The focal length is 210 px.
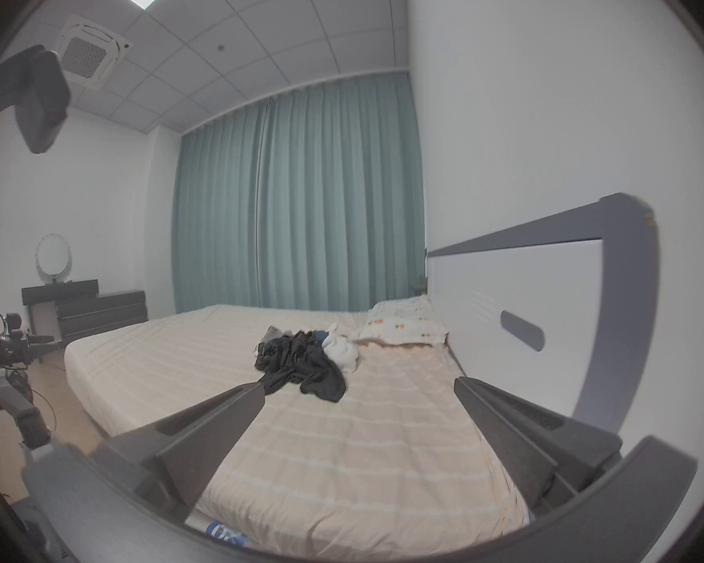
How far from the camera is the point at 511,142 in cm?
30.9

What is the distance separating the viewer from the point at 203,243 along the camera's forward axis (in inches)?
90.82

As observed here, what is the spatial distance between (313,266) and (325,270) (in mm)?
137

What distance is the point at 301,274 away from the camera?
2062 mm

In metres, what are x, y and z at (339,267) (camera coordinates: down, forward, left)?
(-0.131, 1.978, 0.120)

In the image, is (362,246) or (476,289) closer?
(476,289)

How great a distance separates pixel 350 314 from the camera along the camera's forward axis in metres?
1.545

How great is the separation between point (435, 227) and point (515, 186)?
92.5cm

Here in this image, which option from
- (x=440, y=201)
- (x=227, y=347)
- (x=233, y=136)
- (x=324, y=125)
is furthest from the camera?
(x=233, y=136)

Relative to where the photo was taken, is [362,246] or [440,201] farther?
[362,246]

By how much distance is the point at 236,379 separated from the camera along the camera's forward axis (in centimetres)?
64.5

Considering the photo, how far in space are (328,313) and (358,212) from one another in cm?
96.9

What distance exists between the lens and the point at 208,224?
2264mm

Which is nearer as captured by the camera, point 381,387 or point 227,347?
point 381,387

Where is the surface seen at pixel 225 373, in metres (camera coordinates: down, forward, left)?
(0.346, 0.679, 0.475)

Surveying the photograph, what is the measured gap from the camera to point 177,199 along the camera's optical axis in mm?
2375

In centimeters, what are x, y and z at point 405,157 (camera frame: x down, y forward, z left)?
(-116.4, 175.6, -50.2)

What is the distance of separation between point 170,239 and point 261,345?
9.700ft

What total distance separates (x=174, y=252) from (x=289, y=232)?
6.410 ft

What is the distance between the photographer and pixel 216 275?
2.298 m

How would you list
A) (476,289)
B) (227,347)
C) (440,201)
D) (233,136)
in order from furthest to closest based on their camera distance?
1. (233,136)
2. (440,201)
3. (227,347)
4. (476,289)

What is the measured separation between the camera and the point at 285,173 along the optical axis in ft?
6.563

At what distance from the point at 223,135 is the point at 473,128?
3001 millimetres
